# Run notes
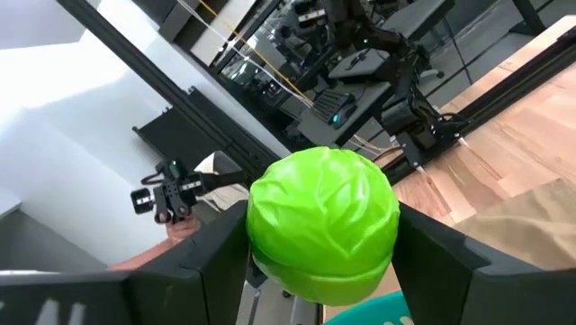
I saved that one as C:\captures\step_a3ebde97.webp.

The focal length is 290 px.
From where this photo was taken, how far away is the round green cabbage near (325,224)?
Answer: 8 cm
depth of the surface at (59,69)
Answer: 291 cm
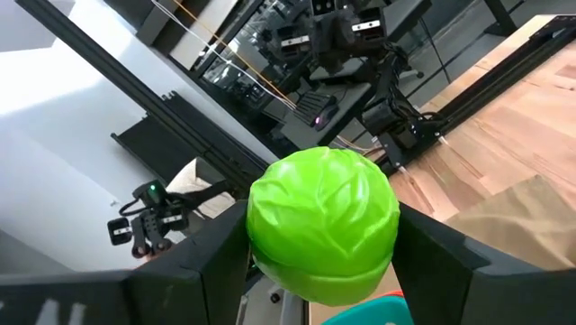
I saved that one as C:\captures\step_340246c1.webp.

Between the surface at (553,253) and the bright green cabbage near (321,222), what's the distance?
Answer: 40 cm
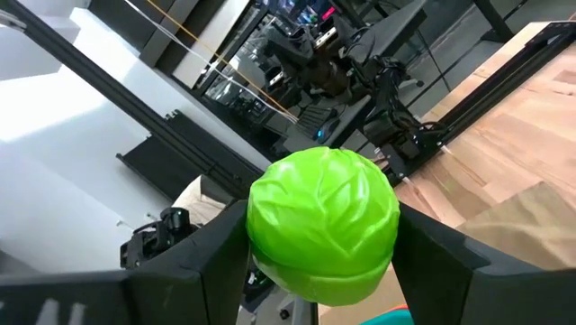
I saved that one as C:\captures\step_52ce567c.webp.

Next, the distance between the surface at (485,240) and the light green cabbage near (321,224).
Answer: 46 cm
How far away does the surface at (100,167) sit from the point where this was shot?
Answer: 289 cm
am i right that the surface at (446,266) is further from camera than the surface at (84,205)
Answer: no
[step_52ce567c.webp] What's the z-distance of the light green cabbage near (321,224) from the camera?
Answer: 8 cm
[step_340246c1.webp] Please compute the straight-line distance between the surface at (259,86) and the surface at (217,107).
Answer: 63 cm
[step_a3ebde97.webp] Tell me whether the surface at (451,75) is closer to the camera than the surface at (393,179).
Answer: no
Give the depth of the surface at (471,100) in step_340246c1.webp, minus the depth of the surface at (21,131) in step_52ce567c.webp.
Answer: -197 cm
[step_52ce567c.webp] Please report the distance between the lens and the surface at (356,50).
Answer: 143 cm
